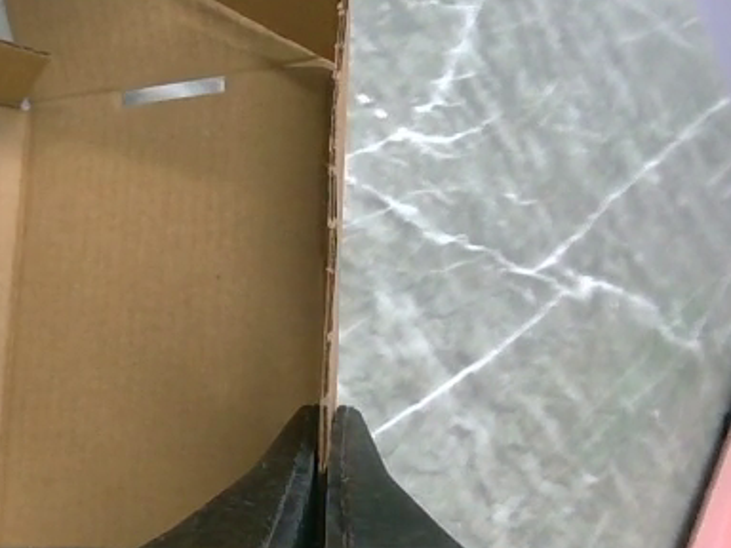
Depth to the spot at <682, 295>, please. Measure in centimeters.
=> Looks like 49 cm.
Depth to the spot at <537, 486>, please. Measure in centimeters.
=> Looks like 36 cm.
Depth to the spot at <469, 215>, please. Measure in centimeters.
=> Looks like 35 cm.
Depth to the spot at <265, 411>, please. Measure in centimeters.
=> Looks like 17 cm.
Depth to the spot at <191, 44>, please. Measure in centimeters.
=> Looks like 18 cm.
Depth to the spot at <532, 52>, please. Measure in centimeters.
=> Looks like 40 cm.
